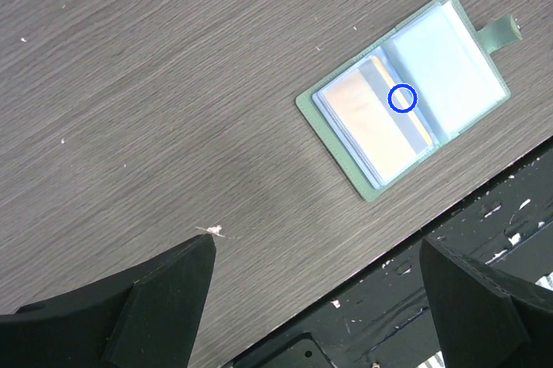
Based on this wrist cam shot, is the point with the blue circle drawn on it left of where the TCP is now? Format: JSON {"answer": false}
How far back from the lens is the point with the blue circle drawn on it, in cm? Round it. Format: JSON {"answer_cm": 29}
